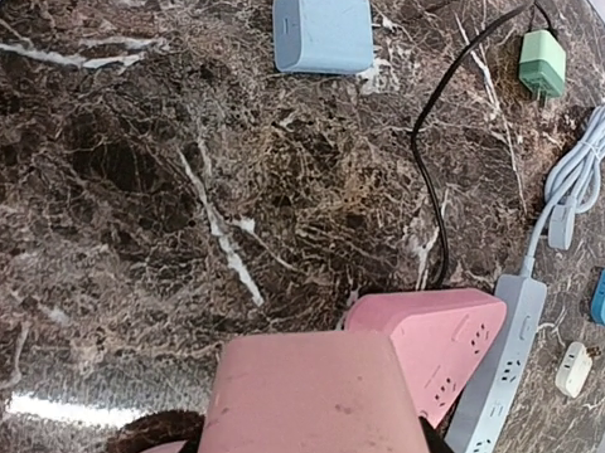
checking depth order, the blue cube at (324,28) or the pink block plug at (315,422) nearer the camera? The blue cube at (324,28) and the pink block plug at (315,422) differ in depth, and the closer of them is the pink block plug.
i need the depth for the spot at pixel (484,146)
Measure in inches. The spot at pixel (484,146) appears at a camera distance of 11.4 in.
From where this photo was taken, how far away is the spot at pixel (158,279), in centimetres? The estimated depth of the spot at pixel (158,279) from the camera is 18.9 cm.
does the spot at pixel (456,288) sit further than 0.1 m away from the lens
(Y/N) Y.
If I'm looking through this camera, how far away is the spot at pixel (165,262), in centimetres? In camera coordinates, the spot at pixel (165,262) has a depth of 19.0 cm.
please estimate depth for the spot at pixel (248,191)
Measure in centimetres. The distance between the lens and the spot at pixel (248,191) is 20.6 cm.
